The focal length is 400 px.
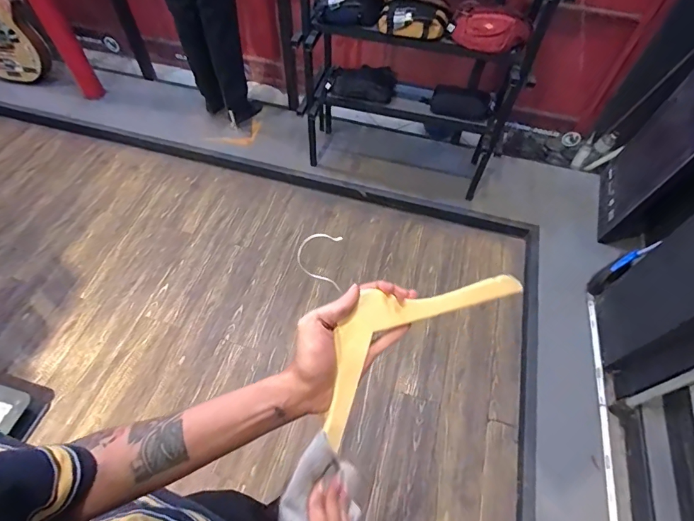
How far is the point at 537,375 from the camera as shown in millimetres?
1532

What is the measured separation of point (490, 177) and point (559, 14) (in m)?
1.01

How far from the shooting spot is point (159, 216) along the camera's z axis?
194.8 cm

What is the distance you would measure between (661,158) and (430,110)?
0.93 metres

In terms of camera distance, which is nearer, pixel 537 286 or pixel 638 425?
pixel 638 425

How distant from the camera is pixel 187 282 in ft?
5.78

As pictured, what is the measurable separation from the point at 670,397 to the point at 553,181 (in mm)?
1215

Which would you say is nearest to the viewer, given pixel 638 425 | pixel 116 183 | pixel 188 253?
pixel 638 425

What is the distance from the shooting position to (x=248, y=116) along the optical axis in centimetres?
219.0

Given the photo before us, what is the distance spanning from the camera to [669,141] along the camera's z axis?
1.55m

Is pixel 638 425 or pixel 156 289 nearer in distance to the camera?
pixel 638 425

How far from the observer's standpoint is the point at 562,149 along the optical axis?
6.876ft

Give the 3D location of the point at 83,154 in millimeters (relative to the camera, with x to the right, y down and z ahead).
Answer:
(-1413, -570, 2132)

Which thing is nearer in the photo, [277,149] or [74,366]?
[74,366]

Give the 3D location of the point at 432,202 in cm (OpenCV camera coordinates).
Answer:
(44.1, -29.6, 203.9)

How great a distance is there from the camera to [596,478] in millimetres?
1302

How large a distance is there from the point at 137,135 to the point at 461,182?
1.79 meters

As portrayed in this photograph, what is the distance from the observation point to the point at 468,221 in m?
1.99

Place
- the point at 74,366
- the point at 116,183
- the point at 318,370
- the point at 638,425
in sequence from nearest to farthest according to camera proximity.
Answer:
the point at 318,370 → the point at 638,425 → the point at 74,366 → the point at 116,183

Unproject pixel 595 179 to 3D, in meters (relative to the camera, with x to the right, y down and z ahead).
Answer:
(1.347, -0.438, 2.146)

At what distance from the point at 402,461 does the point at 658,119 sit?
1739 millimetres

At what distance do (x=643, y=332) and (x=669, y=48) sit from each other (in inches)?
53.25

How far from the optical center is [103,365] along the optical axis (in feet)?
5.08
